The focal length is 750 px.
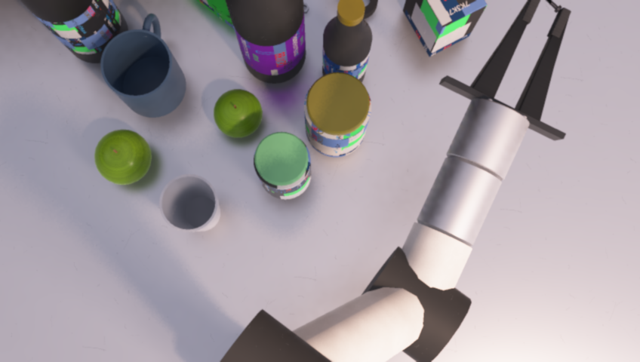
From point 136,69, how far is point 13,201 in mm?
246

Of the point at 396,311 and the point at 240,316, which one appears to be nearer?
the point at 396,311

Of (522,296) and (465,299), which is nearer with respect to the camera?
(465,299)

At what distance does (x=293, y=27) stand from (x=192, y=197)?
0.916ft

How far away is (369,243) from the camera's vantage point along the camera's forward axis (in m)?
1.00

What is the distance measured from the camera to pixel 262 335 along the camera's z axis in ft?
1.67

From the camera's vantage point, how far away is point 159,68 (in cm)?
103.8

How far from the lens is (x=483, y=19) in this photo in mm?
1054

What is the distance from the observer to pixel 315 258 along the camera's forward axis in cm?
100.2

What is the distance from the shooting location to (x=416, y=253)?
655 mm

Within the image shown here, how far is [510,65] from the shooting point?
41.11 inches

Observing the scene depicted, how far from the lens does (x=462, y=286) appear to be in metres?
1.00

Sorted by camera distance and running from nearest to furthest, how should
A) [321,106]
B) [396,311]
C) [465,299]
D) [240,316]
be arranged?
1. [396,311]
2. [465,299]
3. [321,106]
4. [240,316]

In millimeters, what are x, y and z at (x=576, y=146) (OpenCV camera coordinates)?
(352, -47, 1026)

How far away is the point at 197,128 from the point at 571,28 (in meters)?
0.54

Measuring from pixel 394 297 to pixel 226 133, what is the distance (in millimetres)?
443

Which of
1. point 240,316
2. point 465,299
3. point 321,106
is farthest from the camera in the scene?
point 240,316

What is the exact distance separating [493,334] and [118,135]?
0.56 metres

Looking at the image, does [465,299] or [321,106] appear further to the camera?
[321,106]

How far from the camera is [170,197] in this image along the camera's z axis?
3.070 feet

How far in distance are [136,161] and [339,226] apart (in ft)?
0.92

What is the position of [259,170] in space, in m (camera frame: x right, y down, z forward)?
(-0.073, -0.012, 0.895)

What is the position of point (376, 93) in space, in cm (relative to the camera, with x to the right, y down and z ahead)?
(7.8, -12.2, 103.7)
